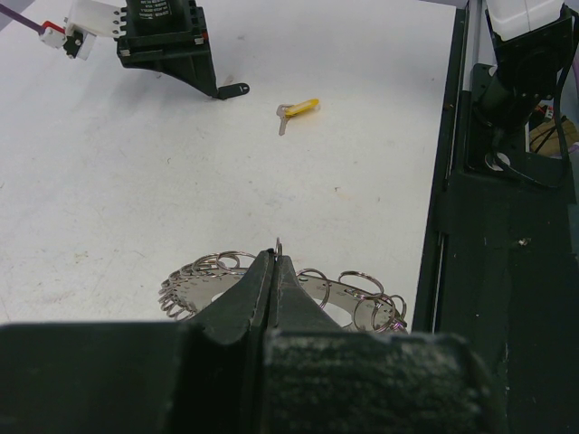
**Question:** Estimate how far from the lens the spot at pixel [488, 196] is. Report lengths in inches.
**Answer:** Around 16.1 in.

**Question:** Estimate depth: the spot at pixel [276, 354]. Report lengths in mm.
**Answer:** 32 mm, roughly.

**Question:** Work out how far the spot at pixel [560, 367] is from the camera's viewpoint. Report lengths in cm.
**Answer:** Approximately 32.0 cm.

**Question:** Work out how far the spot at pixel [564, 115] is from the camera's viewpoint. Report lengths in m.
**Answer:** Estimated at 0.475 m.

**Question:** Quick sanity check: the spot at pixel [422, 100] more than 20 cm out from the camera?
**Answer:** yep

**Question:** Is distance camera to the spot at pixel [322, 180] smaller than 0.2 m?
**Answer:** nope

